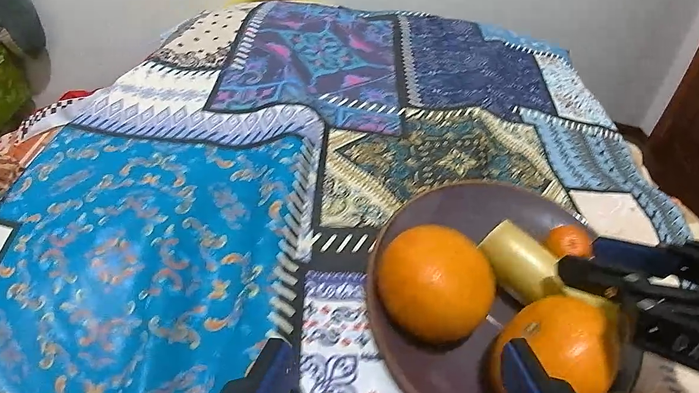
Q: Tell me how wide the big orange at (x=435, y=283) is.
A: ~6.1cm
Q: checking depth order, the patchwork cloth at (x=195, y=211) or the brown plate at (x=445, y=382) nearer the camera?
A: The brown plate
Q: What's the z-distance of the big orange at (x=435, y=283) from the camera?
A: ~17.2cm
